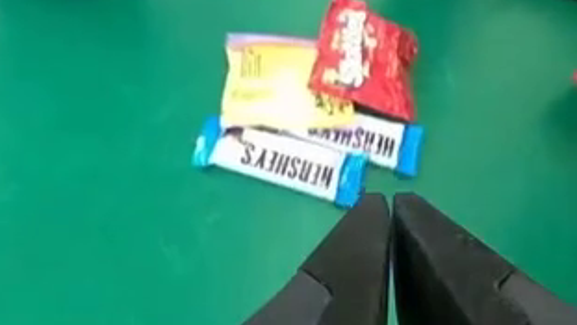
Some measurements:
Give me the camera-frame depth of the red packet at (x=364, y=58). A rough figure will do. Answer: 38 centimeters
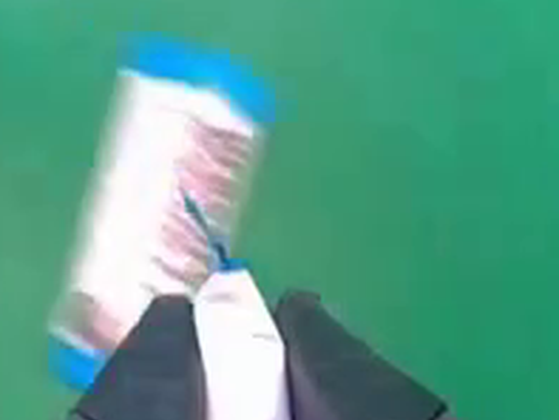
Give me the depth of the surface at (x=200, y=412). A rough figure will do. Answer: 8 centimeters
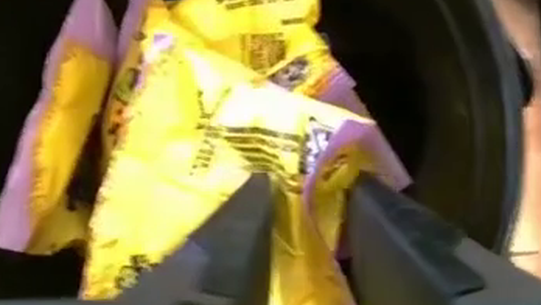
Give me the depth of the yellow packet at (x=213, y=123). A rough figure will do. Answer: 12 centimeters
